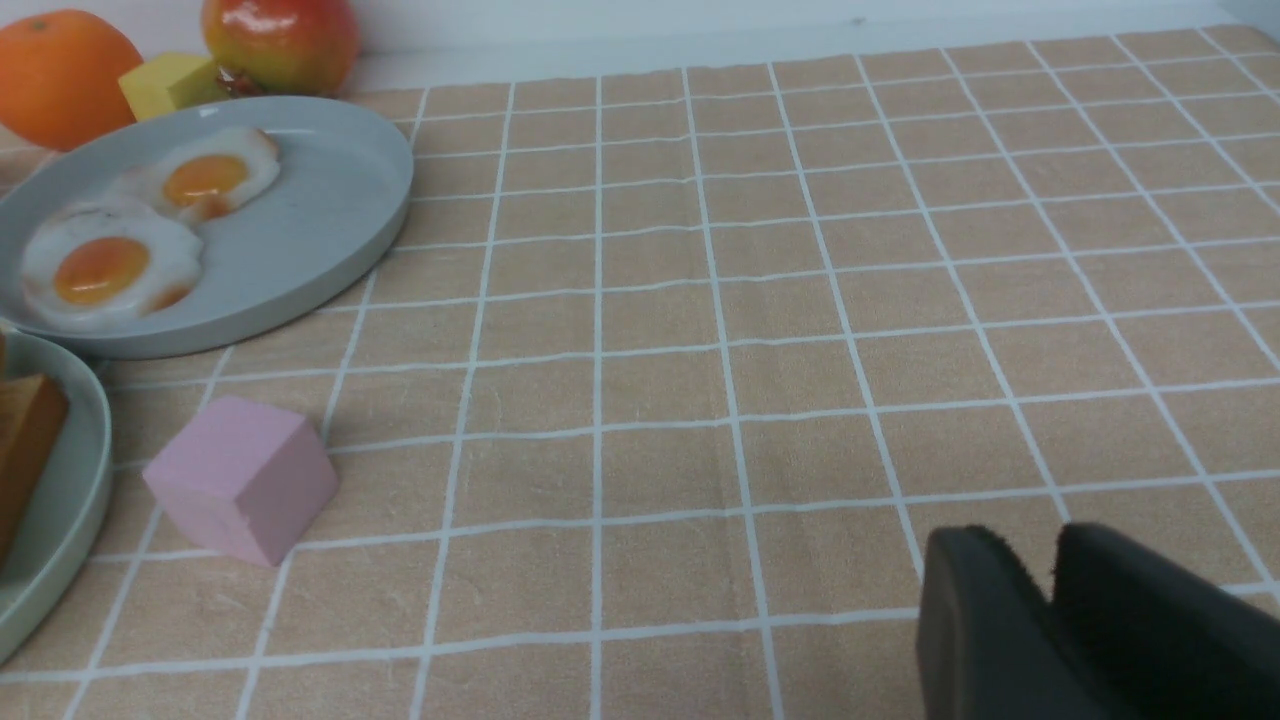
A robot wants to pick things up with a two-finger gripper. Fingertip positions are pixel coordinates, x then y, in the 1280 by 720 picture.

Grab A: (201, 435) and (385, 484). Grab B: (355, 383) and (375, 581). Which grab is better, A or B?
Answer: A

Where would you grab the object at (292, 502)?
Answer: [[156, 542], [354, 469]]

